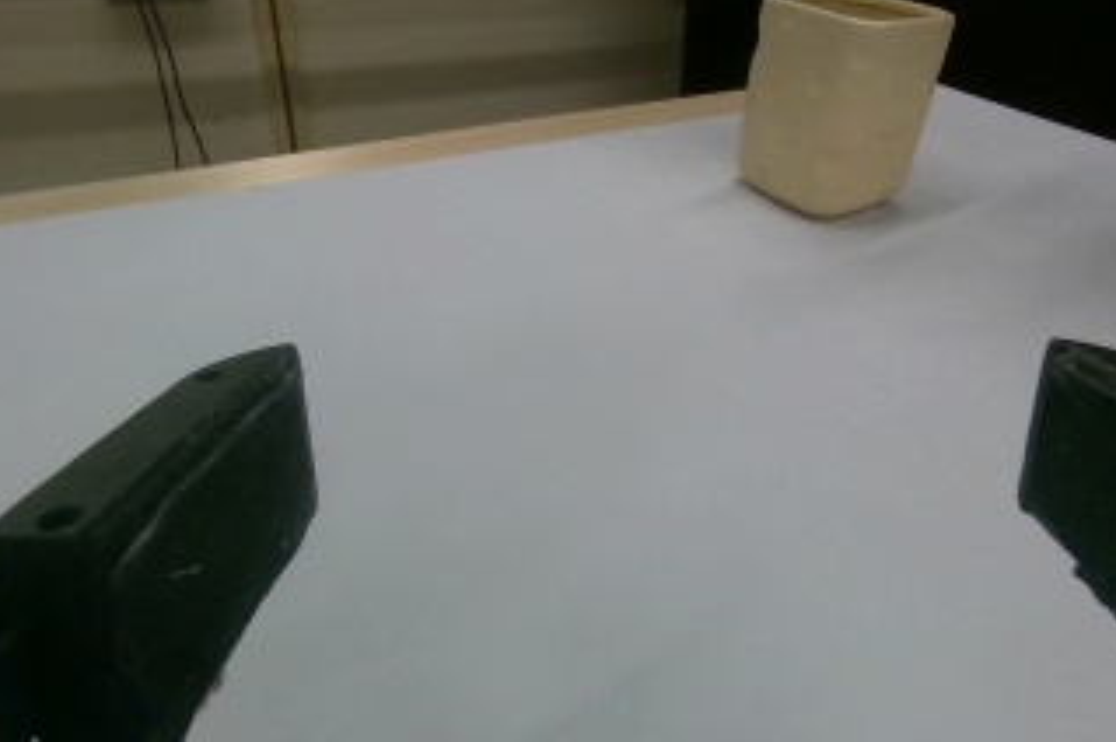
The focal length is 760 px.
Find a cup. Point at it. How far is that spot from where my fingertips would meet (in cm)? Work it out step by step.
Where the fingertips would meet: at (657, 373), depth ≈ 11.4 cm
Cup: at (841, 99), depth ≈ 38.6 cm
Forward = object depth - fingertip depth = 38.6 - 11.4 = 27.2 cm
Right of the fingertips ≈ 11.7 cm
Down from the fingertips ≈ -12.1 cm
Distance = √(forward² + right² + down²) = √(27.2² + 11.7² + (-12.1)²) = 32.0 cm
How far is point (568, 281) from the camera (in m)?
0.353
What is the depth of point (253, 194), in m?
0.410
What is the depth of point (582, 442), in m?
0.263
